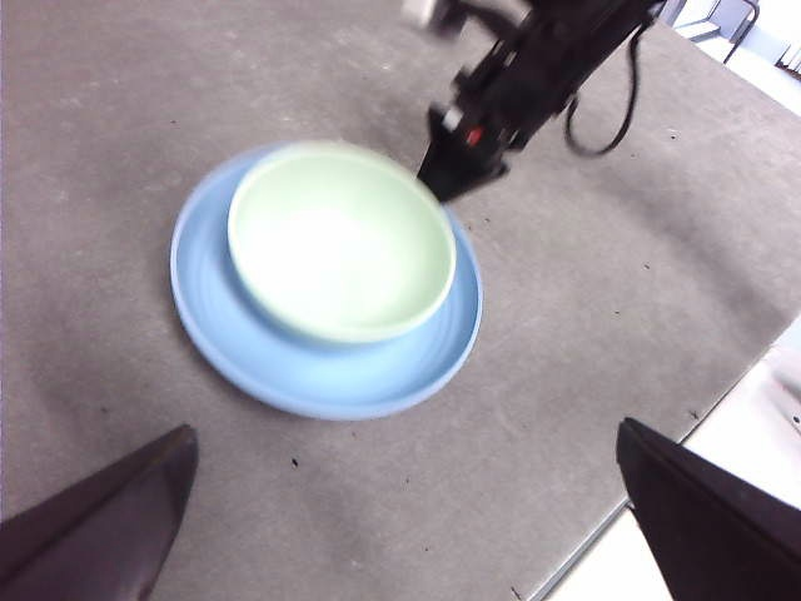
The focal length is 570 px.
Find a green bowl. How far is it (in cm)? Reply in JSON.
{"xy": [343, 247], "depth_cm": 42.2}
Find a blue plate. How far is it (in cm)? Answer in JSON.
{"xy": [302, 376], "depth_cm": 37.1}
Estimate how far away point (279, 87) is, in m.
0.607
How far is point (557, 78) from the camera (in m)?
0.391
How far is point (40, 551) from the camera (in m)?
0.077
